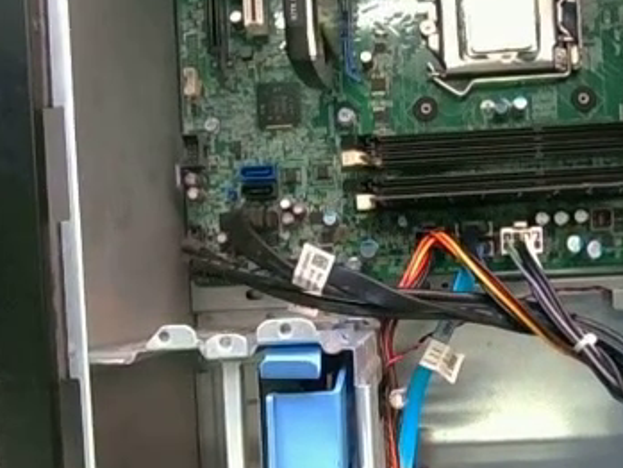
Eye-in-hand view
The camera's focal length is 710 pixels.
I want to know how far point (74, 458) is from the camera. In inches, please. I'd estimate 8 in.
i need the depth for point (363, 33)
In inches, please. Maybe 14 in.
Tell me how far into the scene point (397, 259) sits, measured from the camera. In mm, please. About 340 mm.
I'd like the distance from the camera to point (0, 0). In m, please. Estimated at 0.21 m.
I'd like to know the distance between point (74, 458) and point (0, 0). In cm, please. Around 13 cm, point to point.
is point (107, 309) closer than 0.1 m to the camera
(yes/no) no
